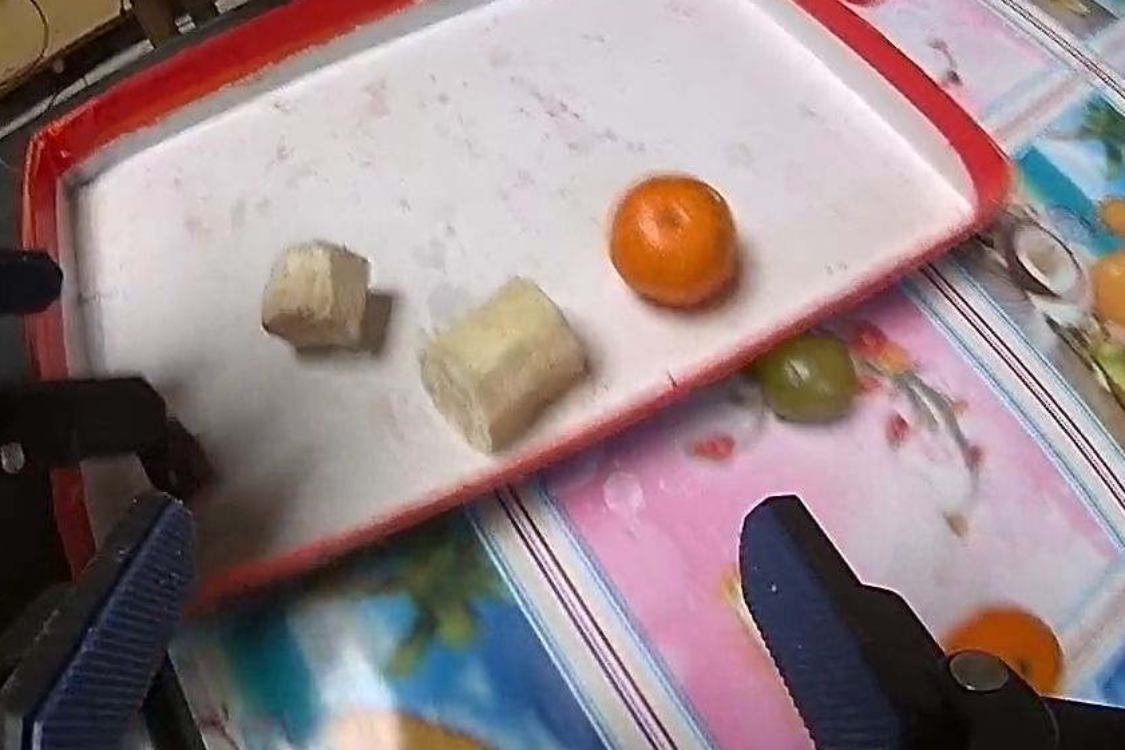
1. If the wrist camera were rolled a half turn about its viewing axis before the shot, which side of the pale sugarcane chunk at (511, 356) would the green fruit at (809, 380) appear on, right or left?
Left.
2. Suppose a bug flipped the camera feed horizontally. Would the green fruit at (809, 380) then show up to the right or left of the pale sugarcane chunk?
Left.
